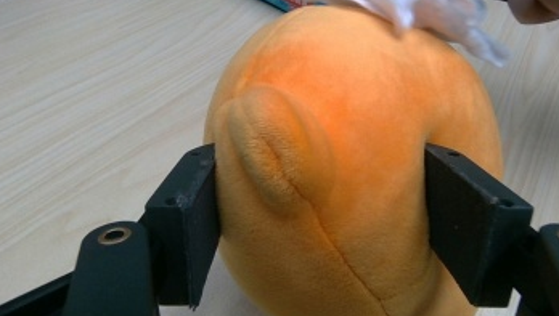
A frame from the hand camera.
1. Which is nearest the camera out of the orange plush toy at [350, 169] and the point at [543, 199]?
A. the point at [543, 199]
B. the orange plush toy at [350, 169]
B. the orange plush toy at [350, 169]
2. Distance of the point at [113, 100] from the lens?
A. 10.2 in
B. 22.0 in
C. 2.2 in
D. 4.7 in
A. 10.2 in
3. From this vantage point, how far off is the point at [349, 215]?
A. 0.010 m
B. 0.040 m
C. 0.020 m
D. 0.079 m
D. 0.079 m
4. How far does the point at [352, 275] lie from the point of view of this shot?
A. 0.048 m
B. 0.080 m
B. 0.080 m
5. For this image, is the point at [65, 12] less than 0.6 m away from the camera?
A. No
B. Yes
B. Yes
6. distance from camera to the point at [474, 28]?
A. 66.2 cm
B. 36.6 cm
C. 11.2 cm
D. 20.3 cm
C. 11.2 cm
